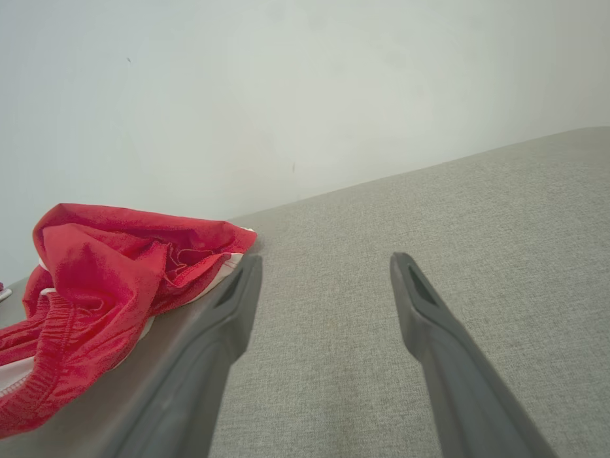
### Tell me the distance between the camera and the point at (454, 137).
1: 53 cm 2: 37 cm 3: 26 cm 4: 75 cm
1

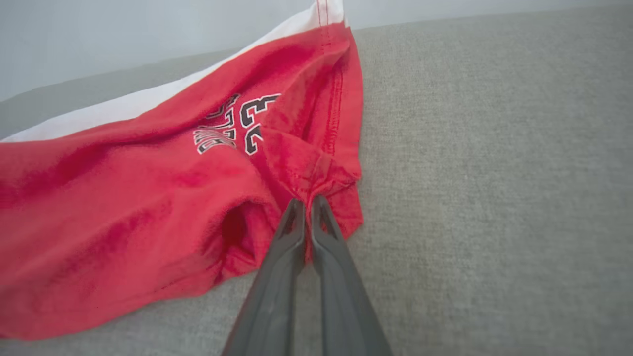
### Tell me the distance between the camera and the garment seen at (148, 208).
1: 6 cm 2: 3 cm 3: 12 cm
3

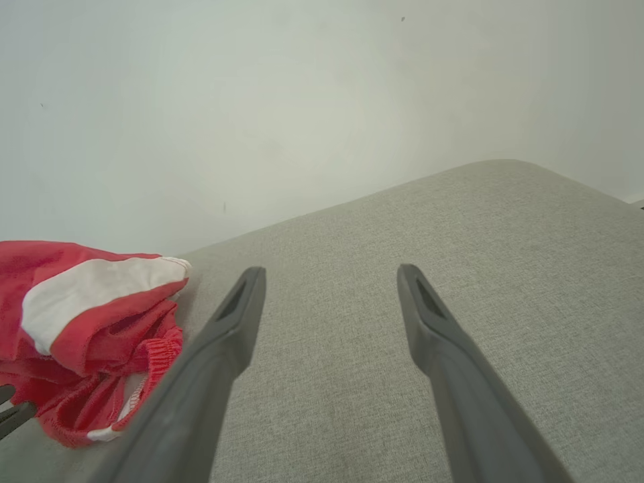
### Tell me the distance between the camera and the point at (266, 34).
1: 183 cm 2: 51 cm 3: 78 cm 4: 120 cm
2

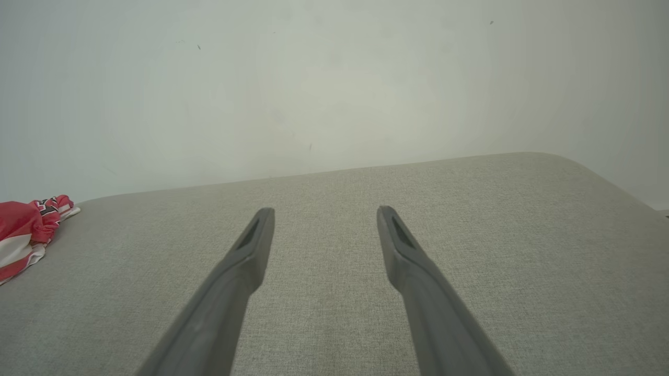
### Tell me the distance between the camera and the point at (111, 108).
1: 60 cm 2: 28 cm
1

